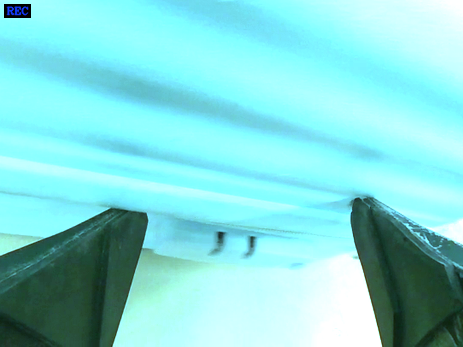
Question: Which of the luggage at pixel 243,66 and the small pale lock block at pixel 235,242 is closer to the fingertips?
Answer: The small pale lock block.

